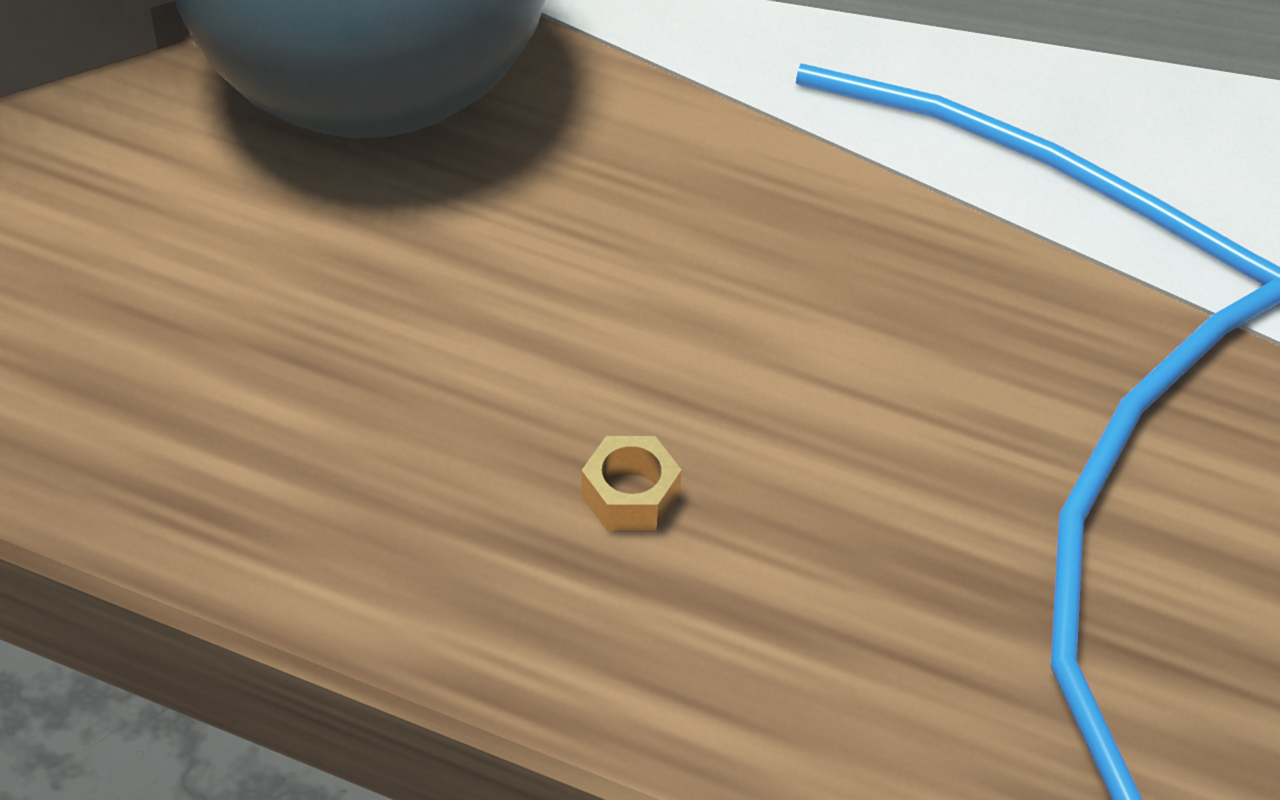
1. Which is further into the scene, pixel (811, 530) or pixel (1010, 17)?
pixel (1010, 17)
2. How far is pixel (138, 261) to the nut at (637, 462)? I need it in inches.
3.6
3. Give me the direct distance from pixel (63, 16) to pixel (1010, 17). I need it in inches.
6.5
